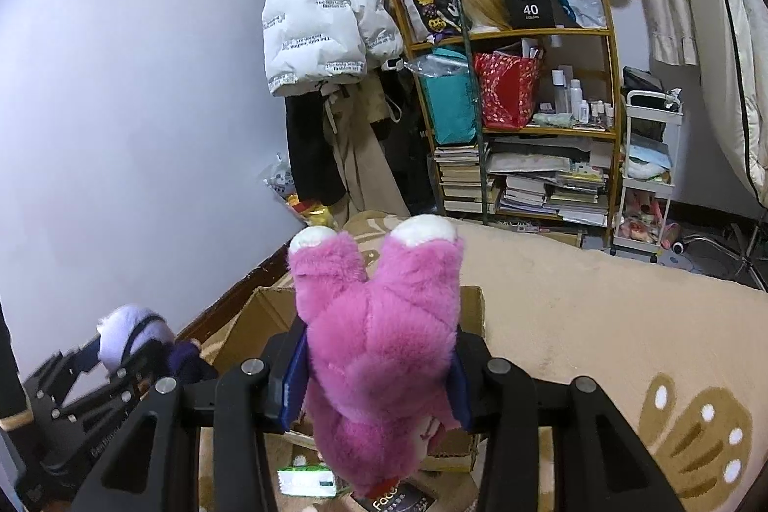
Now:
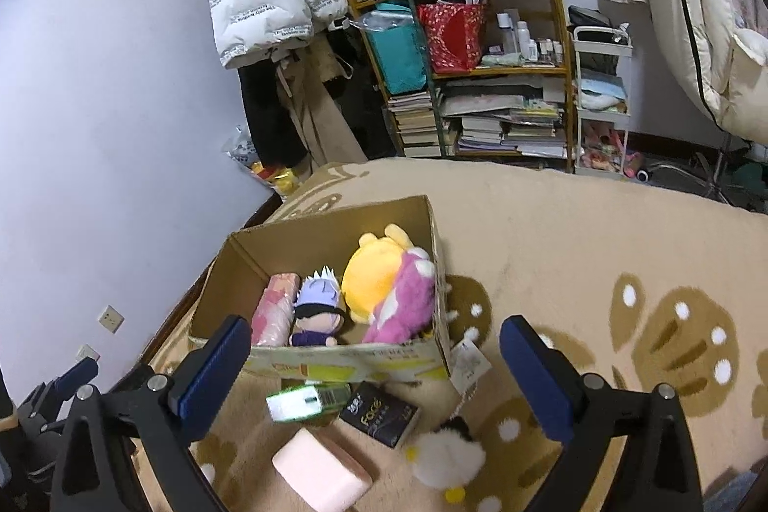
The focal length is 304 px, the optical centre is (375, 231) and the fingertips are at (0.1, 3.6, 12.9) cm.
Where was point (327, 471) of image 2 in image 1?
out of view
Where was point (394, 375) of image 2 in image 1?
[414, 465]
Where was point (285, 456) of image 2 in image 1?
out of view
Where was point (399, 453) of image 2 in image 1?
out of view
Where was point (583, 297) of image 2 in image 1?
[617, 398]
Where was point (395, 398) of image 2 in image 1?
[412, 488]
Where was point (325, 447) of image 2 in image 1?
out of view
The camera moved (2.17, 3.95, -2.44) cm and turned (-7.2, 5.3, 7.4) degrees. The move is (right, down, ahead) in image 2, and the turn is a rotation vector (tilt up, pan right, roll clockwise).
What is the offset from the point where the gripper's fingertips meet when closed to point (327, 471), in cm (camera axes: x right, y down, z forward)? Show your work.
Same point in image 1: out of view, so can't triangulate
Depth by eye ≈ 18.1 cm
Right of the camera ≈ -3.8 cm
Down from the camera ≈ 18.9 cm
From the fingertips = (right, down, depth) - fingertips = (-3.8, 18.9, 18.1) - (0.1, 3.6, 12.9) = (-3.9, 15.3, 5.2) cm
Between the fingers? no
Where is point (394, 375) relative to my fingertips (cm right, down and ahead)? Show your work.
Same point in image 1: (414, 465)
Lens distortion: too large to triangulate
Depth by eye ≈ 24.8 cm
Right of the camera ≈ 1.6 cm
Down from the camera ≈ 12.9 cm
From the fingertips = (right, down, depth) - fingertips = (1.6, 12.9, 24.8) - (0.1, 3.6, 12.9) = (1.5, 9.3, 11.9) cm
Between the fingers? no
